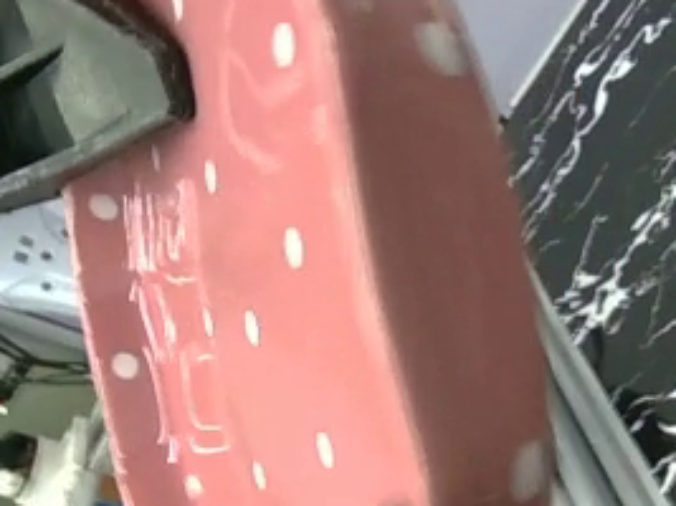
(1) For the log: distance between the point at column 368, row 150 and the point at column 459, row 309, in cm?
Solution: That's roughly 1.8cm.
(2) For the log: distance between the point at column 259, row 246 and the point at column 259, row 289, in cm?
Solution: That's roughly 1.0cm.
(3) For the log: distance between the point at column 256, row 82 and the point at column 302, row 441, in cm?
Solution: That's roughly 6.6cm.
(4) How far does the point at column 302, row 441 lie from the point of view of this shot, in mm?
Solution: The depth is 190mm.
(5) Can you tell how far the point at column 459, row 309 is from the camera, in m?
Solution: 0.100m from the camera.
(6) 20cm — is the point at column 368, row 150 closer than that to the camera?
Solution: yes
